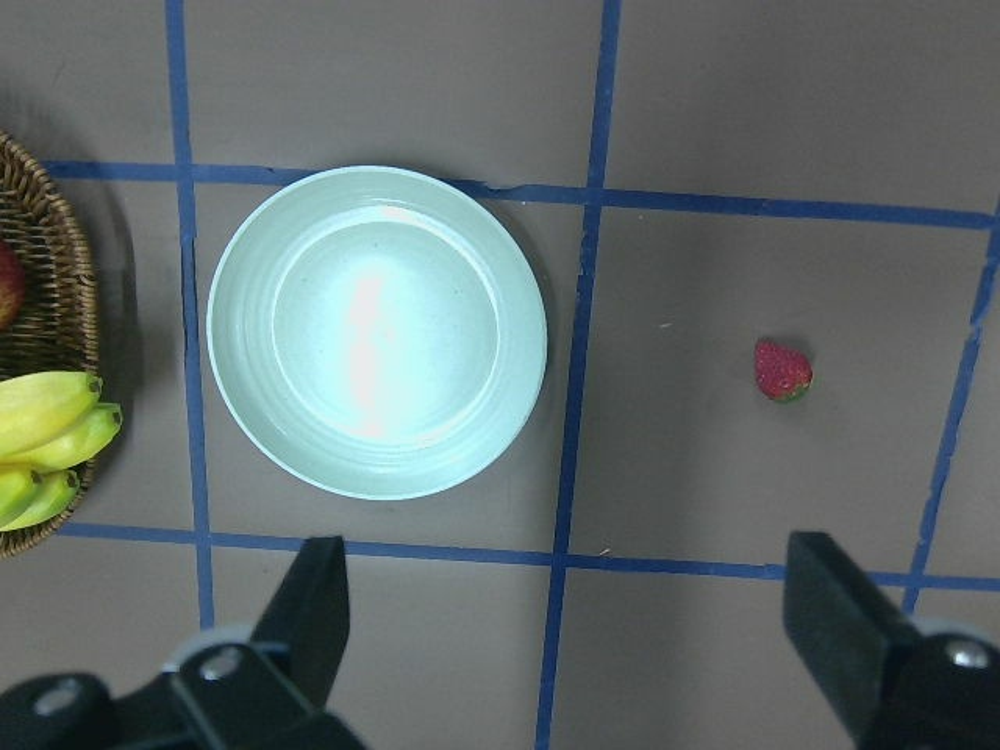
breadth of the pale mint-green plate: 0.194 m
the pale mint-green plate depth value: 0.435 m
